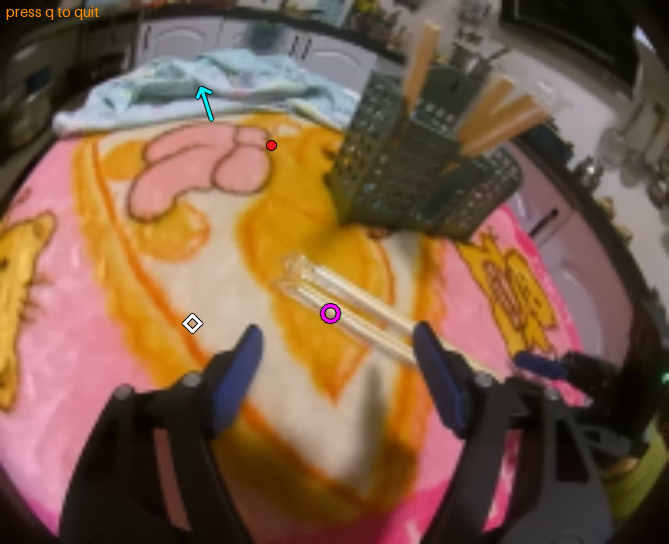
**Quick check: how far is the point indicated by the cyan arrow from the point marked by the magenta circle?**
I'd say 35.1cm.

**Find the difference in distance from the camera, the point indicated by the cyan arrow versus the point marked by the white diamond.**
Looks like 13.9cm.

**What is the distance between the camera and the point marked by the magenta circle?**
The depth is 16.0cm.

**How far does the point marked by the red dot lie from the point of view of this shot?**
25.6cm or so.

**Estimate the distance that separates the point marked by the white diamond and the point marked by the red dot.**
21.1cm or so.

